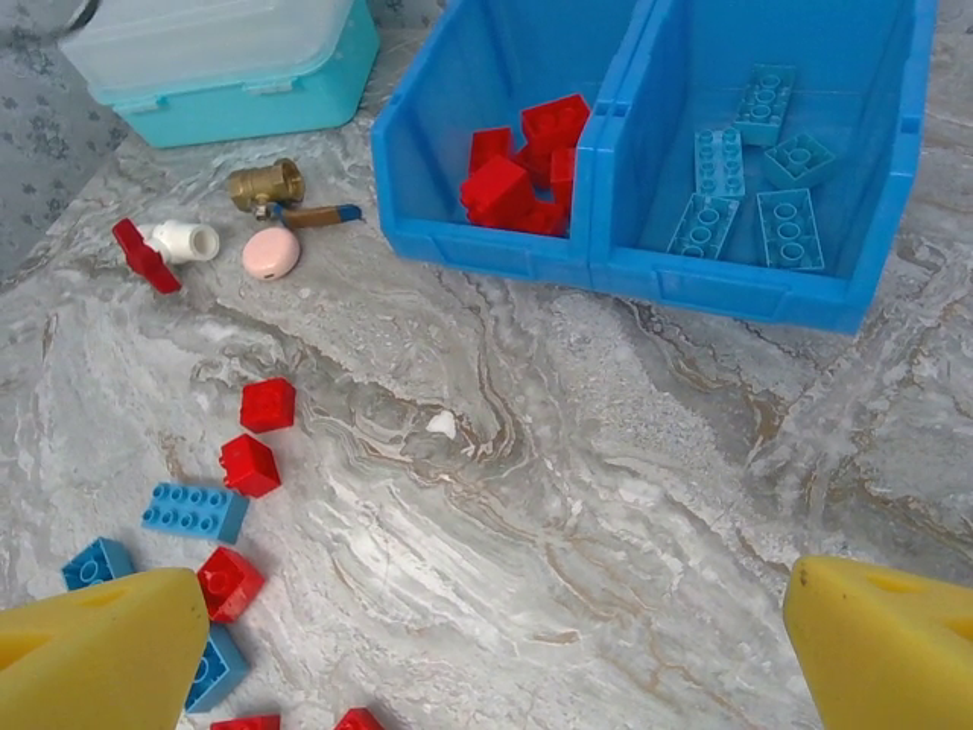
Q1. Would moving the small red lego located at (231, 581) left or right bring it to the horizontal centre of the image?
A1. right

Q2. If the robot moves its gripper to the left, does the gripper head away from the light blue brick located at (207, 513)? (yes/no)
A2. no

Q3. Is a 8 centimetres forward movement of the gripper going to undershoot the small red lego located at (231, 581) with the fingertips? (yes/no)
A3. yes

